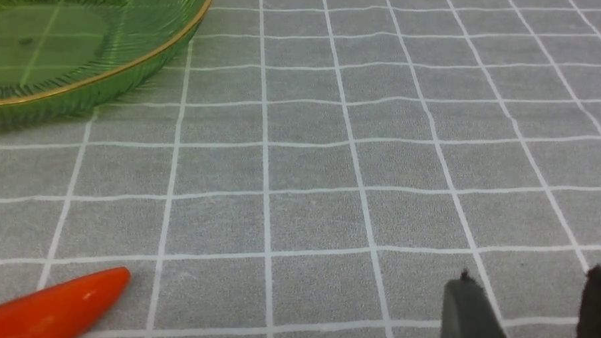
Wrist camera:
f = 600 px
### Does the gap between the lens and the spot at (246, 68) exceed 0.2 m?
Yes.

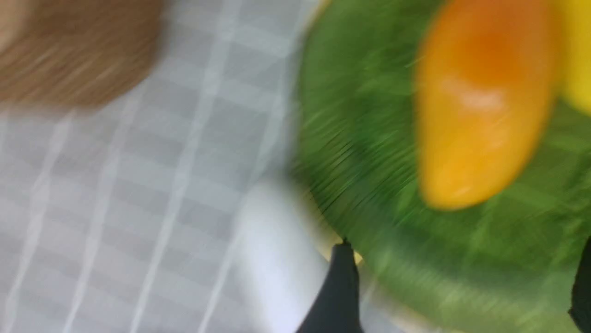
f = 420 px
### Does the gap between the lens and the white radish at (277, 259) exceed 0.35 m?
No.

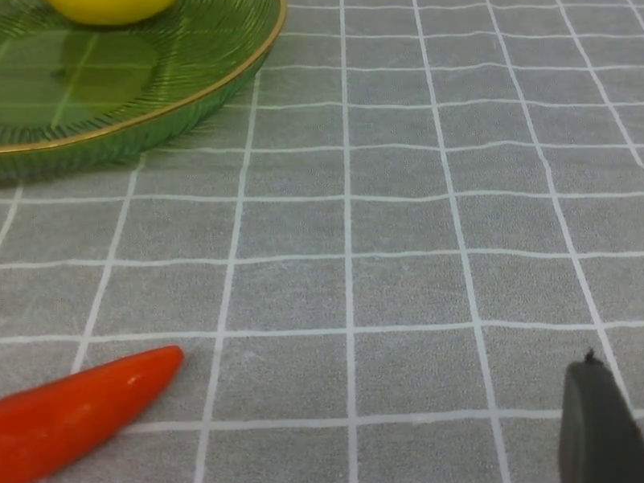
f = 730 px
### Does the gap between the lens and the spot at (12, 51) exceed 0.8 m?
No.

